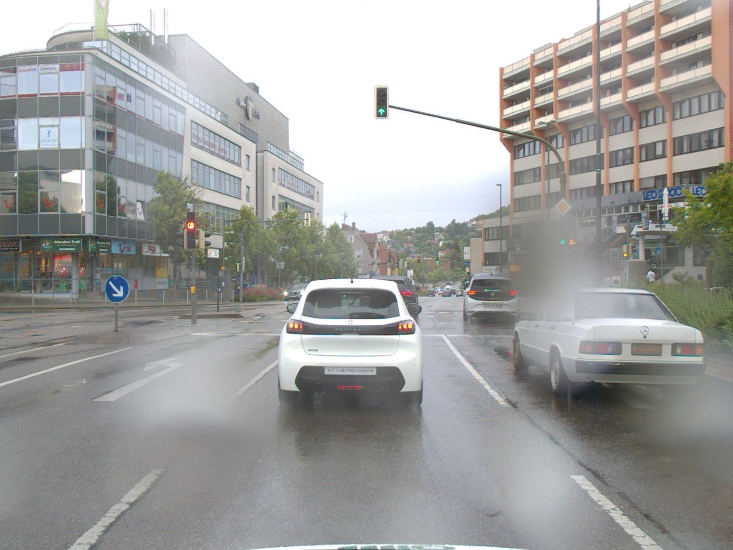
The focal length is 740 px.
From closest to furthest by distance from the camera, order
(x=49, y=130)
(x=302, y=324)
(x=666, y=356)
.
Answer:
1. (x=302, y=324)
2. (x=666, y=356)
3. (x=49, y=130)

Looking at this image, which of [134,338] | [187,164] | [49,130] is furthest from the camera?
[187,164]

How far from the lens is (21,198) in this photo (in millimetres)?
62482

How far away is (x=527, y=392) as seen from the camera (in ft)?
31.4

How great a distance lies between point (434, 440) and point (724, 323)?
22.3 feet

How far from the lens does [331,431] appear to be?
25.4 ft

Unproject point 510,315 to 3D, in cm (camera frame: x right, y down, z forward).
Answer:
(449, 121, 2320)

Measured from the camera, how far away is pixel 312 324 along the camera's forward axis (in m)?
8.03

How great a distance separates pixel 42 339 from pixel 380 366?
1094 centimetres

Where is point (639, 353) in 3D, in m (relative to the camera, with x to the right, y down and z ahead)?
(3.14, 0.86, 8.56)

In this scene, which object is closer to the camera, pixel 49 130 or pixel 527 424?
pixel 527 424

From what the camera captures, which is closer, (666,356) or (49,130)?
(666,356)

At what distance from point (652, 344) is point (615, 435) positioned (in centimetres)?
107

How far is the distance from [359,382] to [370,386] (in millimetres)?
122

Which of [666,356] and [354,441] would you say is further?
[666,356]

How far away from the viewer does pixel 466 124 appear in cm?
2370

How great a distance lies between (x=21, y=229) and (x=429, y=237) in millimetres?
50278

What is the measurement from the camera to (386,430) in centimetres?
784

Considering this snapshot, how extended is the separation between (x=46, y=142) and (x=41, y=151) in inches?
32.3

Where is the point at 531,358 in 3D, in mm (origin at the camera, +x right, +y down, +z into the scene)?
(2628, 1270, 11843)

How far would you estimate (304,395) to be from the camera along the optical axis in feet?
27.2

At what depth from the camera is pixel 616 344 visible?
8.54 m

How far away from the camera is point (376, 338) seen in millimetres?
7946
